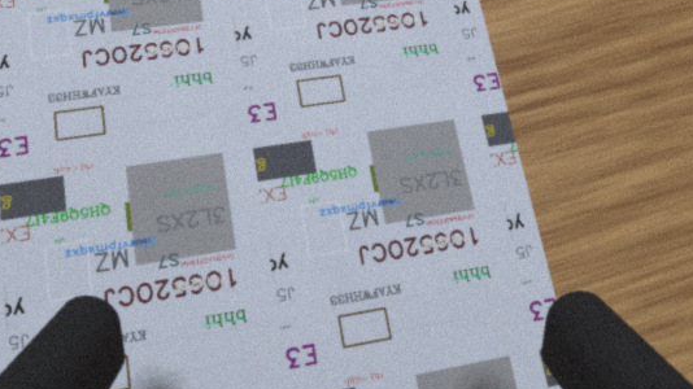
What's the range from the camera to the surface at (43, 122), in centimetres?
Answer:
I'd estimate 18.3cm.
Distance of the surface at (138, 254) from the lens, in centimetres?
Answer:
Estimated at 17.8cm.
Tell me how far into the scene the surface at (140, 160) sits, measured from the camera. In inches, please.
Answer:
Maybe 7.3in.
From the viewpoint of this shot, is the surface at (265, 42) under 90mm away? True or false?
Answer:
False.
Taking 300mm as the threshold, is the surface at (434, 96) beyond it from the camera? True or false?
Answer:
False.
